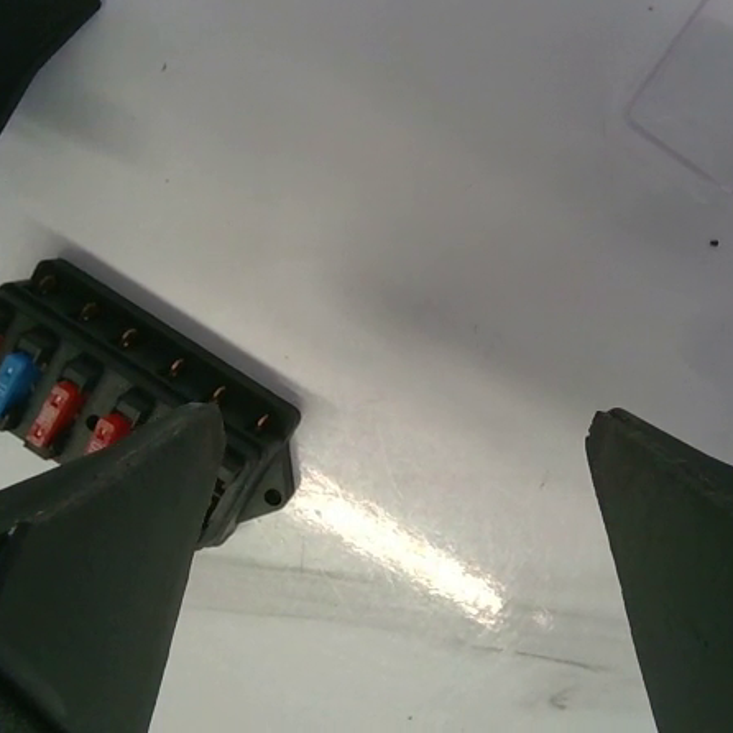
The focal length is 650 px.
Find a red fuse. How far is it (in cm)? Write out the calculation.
Pixel: (59, 411)
Edge pixels: (38, 448), (74, 384)
Apparent size = √((74 − 38)² + (448 − 384)²) = 73 px
Physical size ≈ 2.0 cm
Depth = focal length × physical size ÷ apparent size = 650 × 2.0 ÷ 73 = 17.8 cm
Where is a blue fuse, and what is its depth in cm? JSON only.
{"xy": [15, 378], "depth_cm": 17.3}
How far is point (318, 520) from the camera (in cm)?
20.9
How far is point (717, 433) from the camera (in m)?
0.19
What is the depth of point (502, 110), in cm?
18.3
